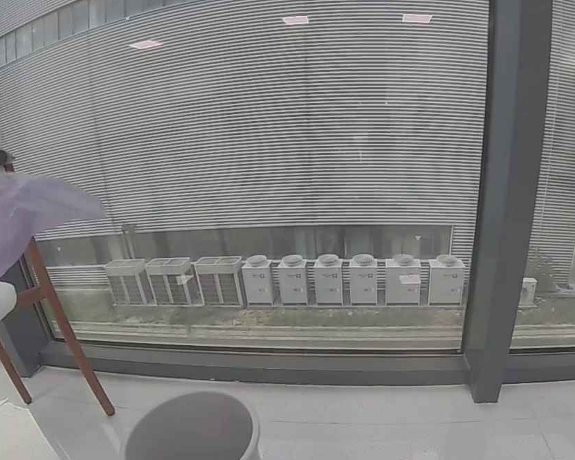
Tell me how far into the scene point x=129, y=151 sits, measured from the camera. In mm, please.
About 933 millimetres from the camera.
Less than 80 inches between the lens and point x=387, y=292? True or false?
true
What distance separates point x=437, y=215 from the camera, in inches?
It's about 30.8 inches away.
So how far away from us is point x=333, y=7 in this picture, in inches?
About 28.4 inches from the camera.
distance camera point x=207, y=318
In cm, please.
Roughly 100.9 centimetres from the viewpoint.
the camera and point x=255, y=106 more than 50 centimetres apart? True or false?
true
